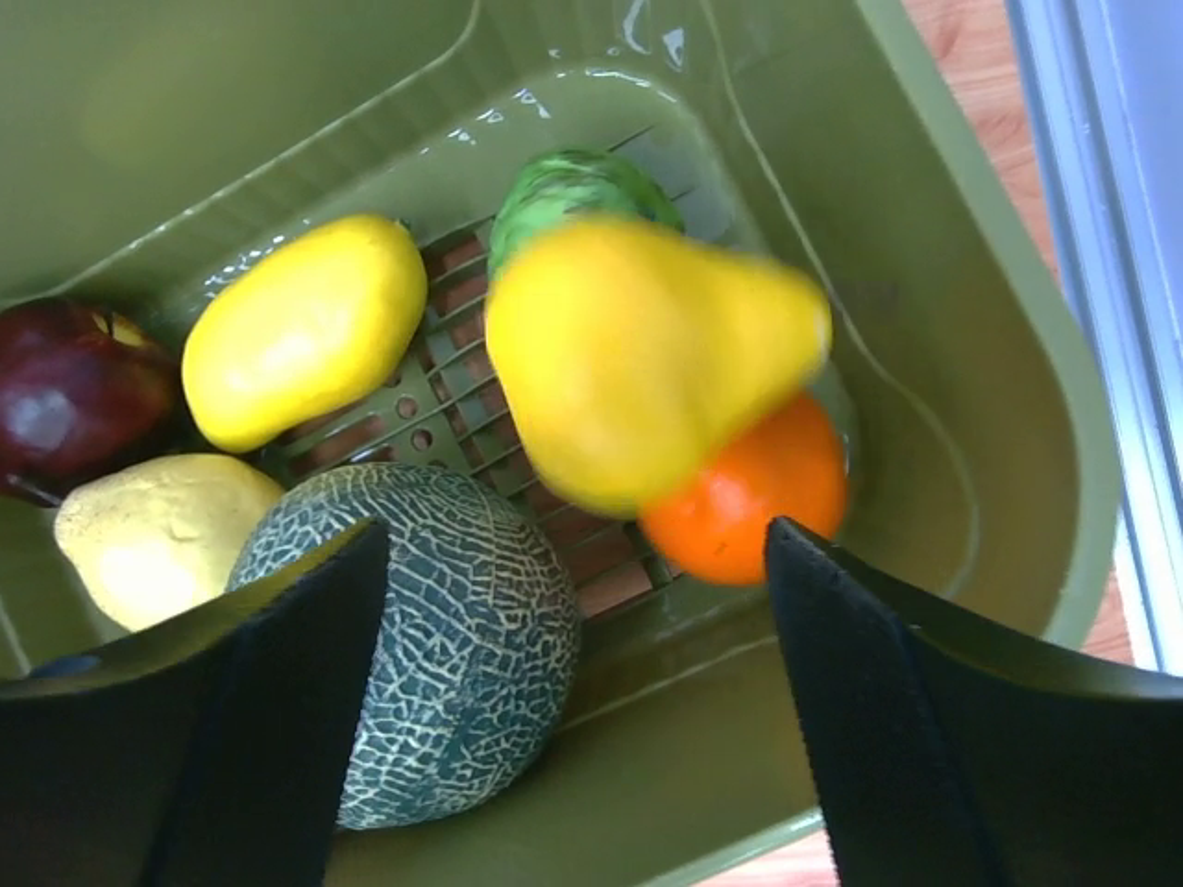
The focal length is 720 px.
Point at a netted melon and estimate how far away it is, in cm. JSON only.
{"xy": [435, 647], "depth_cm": 19.7}
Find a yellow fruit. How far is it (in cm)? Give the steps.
Pixel: (305, 331)
Endpoints: (185, 389), (423, 270)
Span in the image = √((423 - 185)² + (389 - 270)²) = 266 px
Real span ≈ 10.4 cm
Distance from the camera = focal length × real span / span in the image = 720 × 10.4 / 266 = 28.2 cm
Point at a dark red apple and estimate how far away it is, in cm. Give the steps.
Pixel: (74, 396)
Endpoints: (96, 309), (96, 477)
Span in the image = 477 - 309 = 168 px
Real span ≈ 6.7 cm
Distance from the camera = focal length × real span / span in the image = 720 × 6.7 / 168 = 28.7 cm
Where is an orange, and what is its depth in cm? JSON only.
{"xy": [758, 496], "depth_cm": 21.9}
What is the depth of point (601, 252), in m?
0.184
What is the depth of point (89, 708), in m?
0.060
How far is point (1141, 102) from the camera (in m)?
0.296
